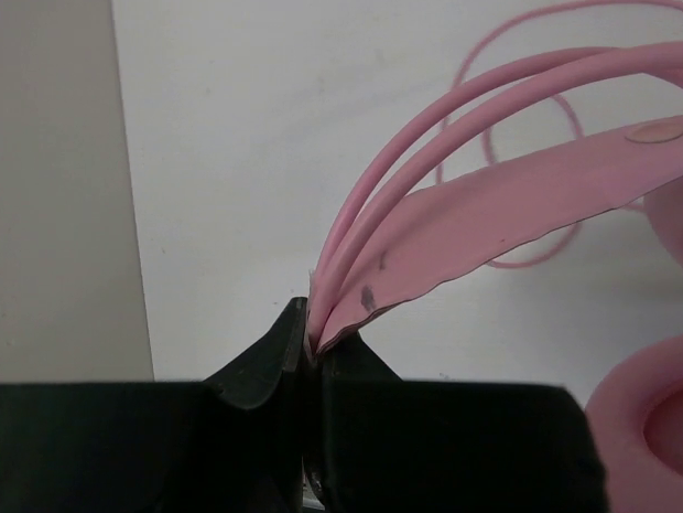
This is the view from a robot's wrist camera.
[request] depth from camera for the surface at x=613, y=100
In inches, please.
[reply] It's roughly 12.4 in from the lens.
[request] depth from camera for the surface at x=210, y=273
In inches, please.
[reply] It's roughly 20.0 in from the lens.
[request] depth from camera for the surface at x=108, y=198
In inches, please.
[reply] It's roughly 21.5 in from the lens.
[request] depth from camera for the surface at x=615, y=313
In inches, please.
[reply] It's roughly 12.5 in from the lens.
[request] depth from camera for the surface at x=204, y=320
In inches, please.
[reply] It's roughly 20.3 in from the lens.
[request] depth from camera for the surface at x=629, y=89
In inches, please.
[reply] It's roughly 12.2 in from the lens.
